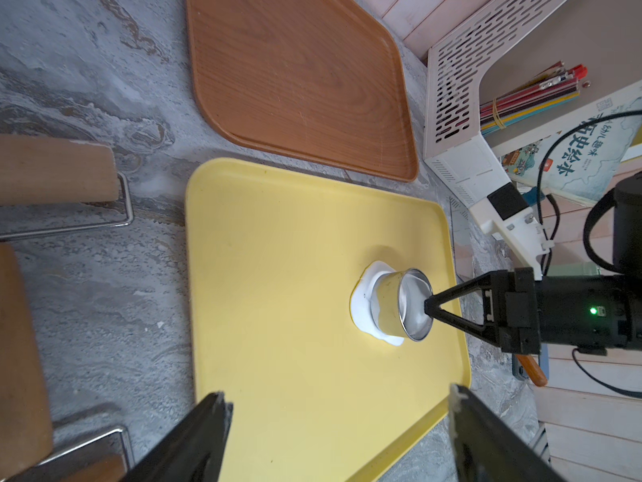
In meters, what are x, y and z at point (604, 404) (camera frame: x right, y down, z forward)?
(0.621, 0.334, 0.543)

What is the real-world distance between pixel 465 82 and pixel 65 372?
542 mm

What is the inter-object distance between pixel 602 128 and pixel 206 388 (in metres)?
0.60

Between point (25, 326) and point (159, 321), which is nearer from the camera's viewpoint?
point (25, 326)

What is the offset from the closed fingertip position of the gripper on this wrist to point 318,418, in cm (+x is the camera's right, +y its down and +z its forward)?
(-0.7, 8.9, 13.3)

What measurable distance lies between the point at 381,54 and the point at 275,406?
17.08 inches

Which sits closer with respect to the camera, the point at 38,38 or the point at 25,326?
the point at 25,326

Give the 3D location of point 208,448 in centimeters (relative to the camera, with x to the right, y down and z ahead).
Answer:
(-3.4, 5.9, 8.3)

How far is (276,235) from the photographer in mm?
232

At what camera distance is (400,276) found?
0.27m

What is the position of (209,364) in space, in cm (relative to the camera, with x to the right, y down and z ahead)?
(-7.3, 7.6, 18.1)

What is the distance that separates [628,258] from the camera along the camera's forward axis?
0.17m

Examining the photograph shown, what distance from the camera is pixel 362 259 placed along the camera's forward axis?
0.29 meters

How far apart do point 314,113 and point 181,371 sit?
9.63 inches

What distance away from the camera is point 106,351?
0.16m

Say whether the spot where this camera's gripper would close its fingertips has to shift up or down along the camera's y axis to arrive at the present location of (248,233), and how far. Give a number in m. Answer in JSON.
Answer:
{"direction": "up", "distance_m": 0.058}

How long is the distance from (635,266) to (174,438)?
0.906 feet

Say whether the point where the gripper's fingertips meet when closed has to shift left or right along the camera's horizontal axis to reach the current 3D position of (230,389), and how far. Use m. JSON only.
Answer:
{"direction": "left", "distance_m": 0.068}

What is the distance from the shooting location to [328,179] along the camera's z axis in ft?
0.90

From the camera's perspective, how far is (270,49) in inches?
10.43

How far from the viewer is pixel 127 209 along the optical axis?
0.17m

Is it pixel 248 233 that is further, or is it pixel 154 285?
pixel 248 233

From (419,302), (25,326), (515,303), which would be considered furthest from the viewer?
(419,302)

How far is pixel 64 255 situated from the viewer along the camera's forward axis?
0.508 feet

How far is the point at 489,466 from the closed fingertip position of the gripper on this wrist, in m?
0.05

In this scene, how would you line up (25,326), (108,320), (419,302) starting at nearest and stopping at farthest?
1. (25,326)
2. (108,320)
3. (419,302)

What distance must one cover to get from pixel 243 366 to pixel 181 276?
0.239 feet
